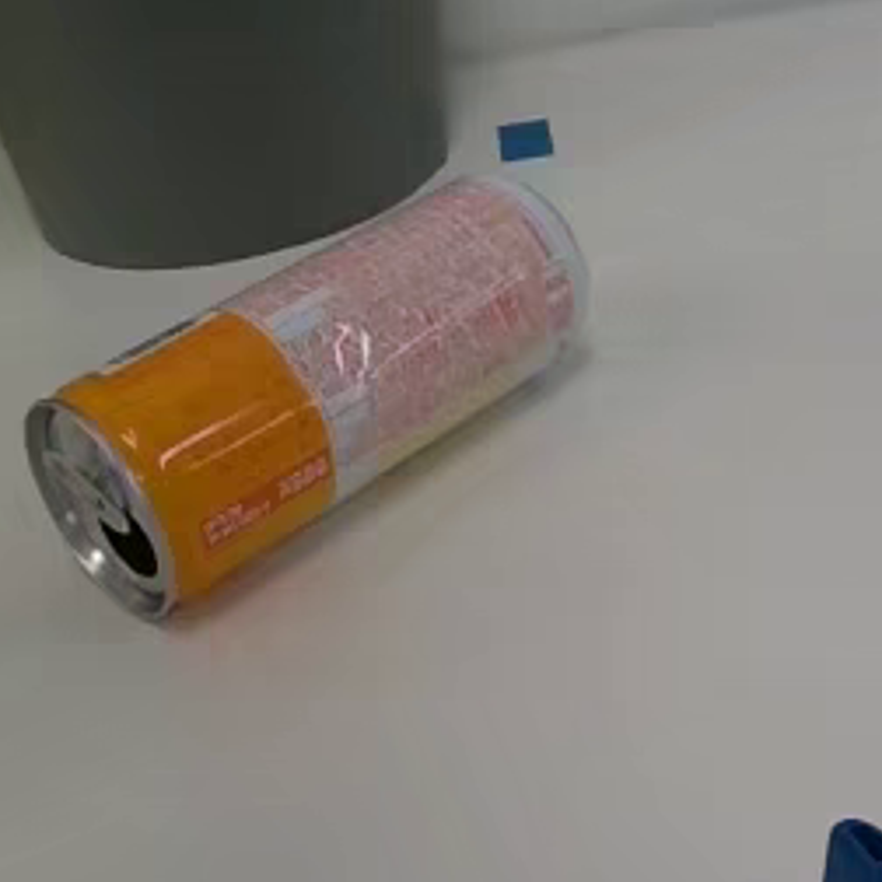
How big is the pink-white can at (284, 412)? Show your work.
Real size ≈ 13.6 cm
Endpoints: (61, 533), (572, 257)
Size in pixels = √((572 − 61)² + (533 − 257)²) = 581 px
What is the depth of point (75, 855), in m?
0.25
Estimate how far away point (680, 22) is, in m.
0.58
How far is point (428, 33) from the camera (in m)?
0.47
